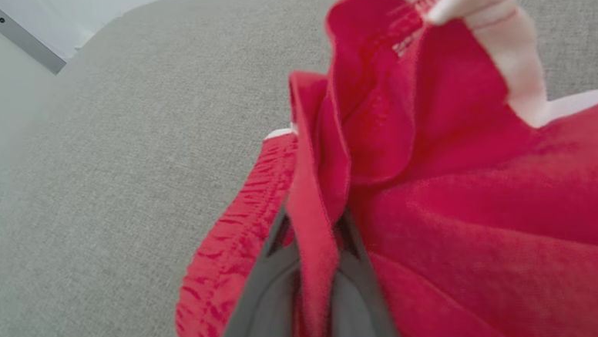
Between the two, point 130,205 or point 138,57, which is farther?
point 138,57

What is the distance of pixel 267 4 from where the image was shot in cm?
32.1

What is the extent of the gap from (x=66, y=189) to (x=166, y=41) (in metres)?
0.163

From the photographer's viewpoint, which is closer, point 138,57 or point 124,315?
point 124,315

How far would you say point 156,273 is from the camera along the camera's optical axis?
0.220 m

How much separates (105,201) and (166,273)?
9.3cm

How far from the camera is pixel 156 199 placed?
0.818 ft

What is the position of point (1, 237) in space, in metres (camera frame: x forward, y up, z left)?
(0.328, -0.058, 0.250)

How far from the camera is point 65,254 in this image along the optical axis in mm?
271

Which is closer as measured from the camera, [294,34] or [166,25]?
[294,34]

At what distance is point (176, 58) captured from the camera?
33.7 cm

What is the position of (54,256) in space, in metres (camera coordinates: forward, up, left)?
(0.277, -0.062, 0.173)

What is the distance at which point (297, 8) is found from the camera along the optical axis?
295 mm

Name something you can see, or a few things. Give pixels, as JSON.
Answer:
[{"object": "cloth", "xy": [442, 176]}]

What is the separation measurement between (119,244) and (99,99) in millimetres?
186

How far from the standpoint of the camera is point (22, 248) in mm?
303

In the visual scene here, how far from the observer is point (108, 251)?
24.9cm

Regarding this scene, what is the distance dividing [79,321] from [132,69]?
234 mm
